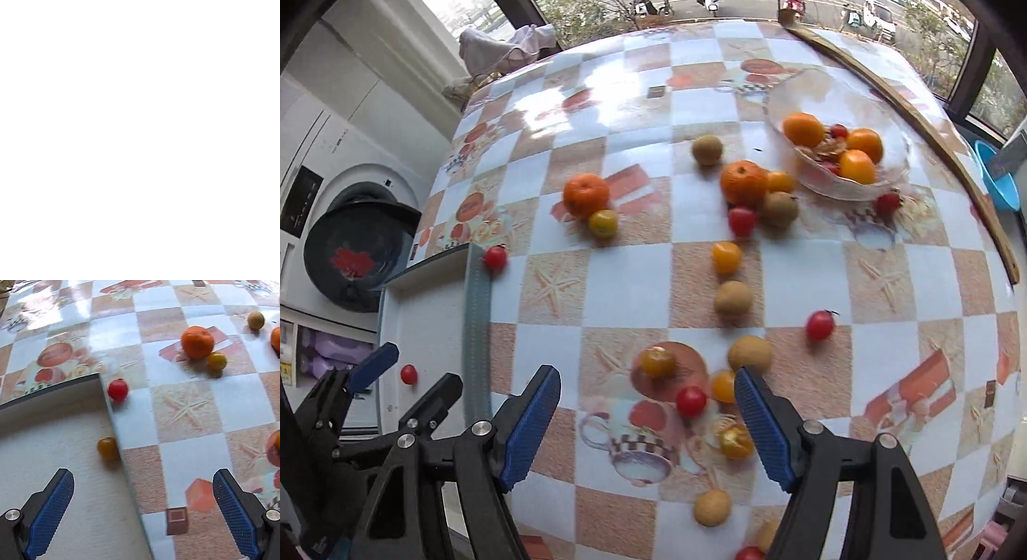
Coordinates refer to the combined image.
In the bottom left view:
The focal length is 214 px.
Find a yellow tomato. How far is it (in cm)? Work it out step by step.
Location: (107, 448)
Edge pixels: (105, 437), (110, 460)
Size in pixels = sqrt((110 - 105)**2 + (460 - 437)**2) = 24 px
True size ~ 2.1 cm
Distance = focal length * true size / size in pixels = 214 * 2.1 / 24 = 18.7 cm
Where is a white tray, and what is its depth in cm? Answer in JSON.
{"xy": [9, 465], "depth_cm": 19.9}
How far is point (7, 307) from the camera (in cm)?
33.4
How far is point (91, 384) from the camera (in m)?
0.21
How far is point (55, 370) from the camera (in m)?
0.25
